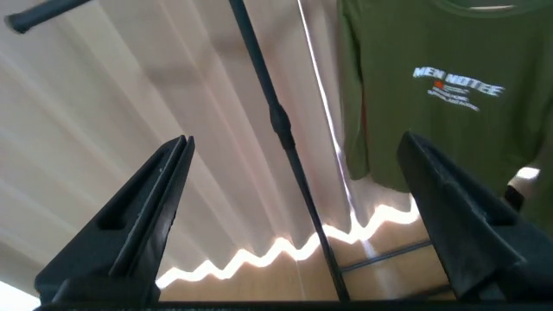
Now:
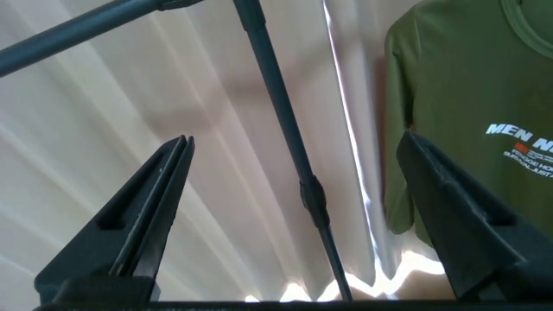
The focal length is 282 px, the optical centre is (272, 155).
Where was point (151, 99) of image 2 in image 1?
[151, 55]
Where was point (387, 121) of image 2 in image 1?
[347, 74]
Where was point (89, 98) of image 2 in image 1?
[100, 53]
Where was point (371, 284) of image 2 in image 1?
[347, 232]
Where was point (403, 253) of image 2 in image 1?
[377, 206]
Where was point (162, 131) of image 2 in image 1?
[160, 83]
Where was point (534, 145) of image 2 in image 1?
[446, 80]
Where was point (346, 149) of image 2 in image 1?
[317, 102]
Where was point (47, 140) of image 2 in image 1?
[66, 91]
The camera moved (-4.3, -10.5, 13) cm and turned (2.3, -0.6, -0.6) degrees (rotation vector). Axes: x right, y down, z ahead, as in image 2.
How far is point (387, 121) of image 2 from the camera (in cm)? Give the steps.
Same point in image 1: (347, 74)
Lens distortion: small
With the camera's turn undone = (347, 74) rotated by (-2.3, 0.6, 0.6) degrees = (350, 87)
Disparity in x = 350 - 387 = -37 px
Pixels from centre = 350 - 272 = 78 px
Depth = (focal length × move right - pixels from centre × move ahead) / disparity = (282 × (-4.3) - 78 × 13) / (-37) = (-1212.6 - 1014) / (-37) = -2226.6 / (-37) = 60.2 cm
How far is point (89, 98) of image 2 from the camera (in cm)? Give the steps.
Same point in image 1: (100, 53)
Lens distortion: small
With the camera's turn undone = (100, 53) rotated by (-2.3, 0.6, 0.6) degrees = (107, 64)
Disparity in y = 64 - 98 = -34 px
Pixels from centre = 64 - 155 = -91 px
Depth = (focal length × move down - pixels from centre × move ahead) / disparity = (282 × (-10.5) - (-91) × 13) / (-34) = (-2961 - (-1183)) / (-34) = -1778 / (-34) = 52.3 cm
